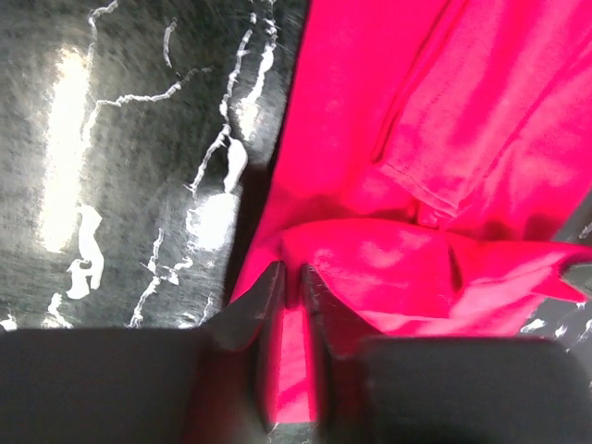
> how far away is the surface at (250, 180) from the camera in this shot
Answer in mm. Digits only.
177
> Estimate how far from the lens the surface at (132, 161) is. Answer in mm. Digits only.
157
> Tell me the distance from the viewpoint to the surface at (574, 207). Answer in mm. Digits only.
231
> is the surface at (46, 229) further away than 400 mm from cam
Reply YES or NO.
NO
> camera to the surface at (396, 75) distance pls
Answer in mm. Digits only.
162
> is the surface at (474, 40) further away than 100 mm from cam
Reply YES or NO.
YES
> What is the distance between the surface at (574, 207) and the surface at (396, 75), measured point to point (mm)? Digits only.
162
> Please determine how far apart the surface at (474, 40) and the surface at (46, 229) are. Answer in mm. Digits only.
212
